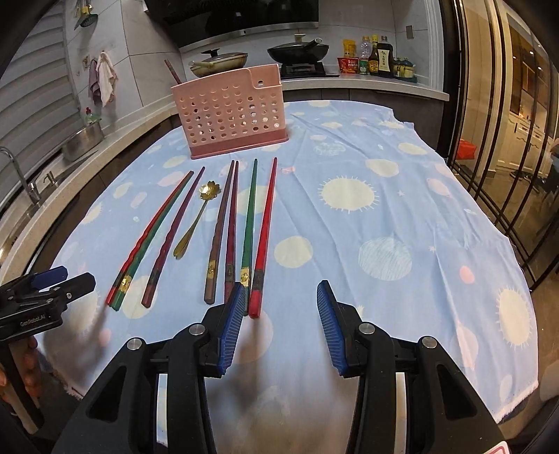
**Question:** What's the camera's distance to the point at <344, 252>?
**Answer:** 17.7 cm.

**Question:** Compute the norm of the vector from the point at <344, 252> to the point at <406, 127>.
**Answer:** 40.7 cm.

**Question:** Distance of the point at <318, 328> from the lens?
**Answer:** 13.5 cm.

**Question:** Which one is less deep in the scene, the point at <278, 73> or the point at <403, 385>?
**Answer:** The point at <403, 385>.

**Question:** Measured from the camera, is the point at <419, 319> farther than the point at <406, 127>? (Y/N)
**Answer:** N.

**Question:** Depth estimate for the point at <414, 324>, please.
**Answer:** 12.3 cm.

